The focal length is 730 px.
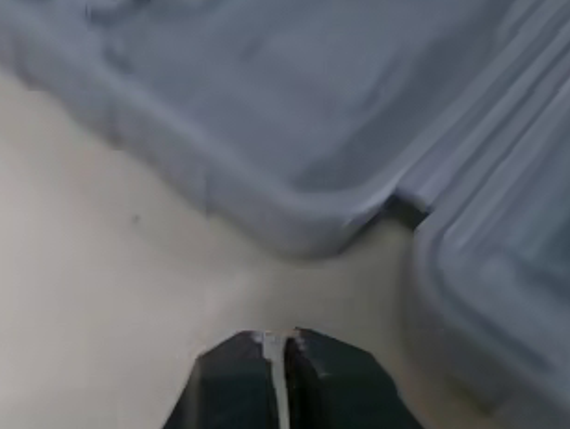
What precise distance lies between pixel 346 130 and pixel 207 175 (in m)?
0.037

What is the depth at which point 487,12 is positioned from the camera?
0.640ft

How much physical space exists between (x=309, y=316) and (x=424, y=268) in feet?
0.077

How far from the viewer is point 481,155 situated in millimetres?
151

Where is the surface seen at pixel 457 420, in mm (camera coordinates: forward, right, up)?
(132, 31, -37)

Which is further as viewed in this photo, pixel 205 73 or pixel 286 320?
pixel 205 73

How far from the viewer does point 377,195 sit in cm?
13.8

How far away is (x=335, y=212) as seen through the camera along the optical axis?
0.132m

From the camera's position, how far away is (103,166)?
0.494 feet

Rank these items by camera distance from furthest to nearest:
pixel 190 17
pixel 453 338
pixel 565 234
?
pixel 190 17 → pixel 565 234 → pixel 453 338

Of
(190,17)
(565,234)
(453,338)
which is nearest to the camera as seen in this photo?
(453,338)

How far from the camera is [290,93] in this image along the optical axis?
168 mm

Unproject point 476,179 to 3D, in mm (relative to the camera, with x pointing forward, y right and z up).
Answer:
(146, 36, 6)

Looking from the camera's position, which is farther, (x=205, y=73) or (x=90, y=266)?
(x=205, y=73)

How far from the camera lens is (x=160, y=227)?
0.144m

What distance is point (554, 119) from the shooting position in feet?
0.528

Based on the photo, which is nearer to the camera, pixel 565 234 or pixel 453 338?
pixel 453 338

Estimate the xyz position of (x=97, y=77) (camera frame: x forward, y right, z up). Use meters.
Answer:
(0.143, -0.037, 0.027)

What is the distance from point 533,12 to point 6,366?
0.457 feet

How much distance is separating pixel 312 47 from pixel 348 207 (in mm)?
59

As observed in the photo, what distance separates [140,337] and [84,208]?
0.099 feet

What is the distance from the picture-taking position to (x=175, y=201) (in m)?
0.149

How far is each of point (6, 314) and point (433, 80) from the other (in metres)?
0.108
